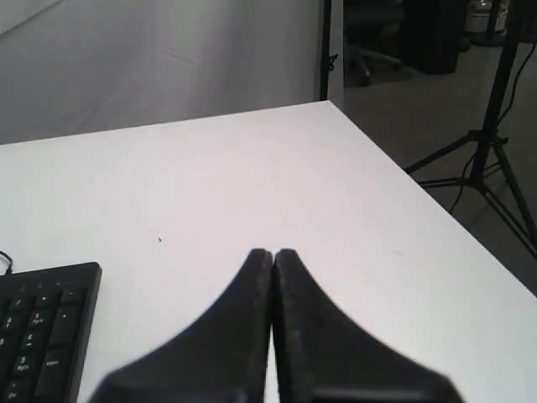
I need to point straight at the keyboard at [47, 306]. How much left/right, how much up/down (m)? 0.175 meters to the left and 0.133 meters down
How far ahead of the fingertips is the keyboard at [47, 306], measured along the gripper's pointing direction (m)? Approx. 0.179 meters
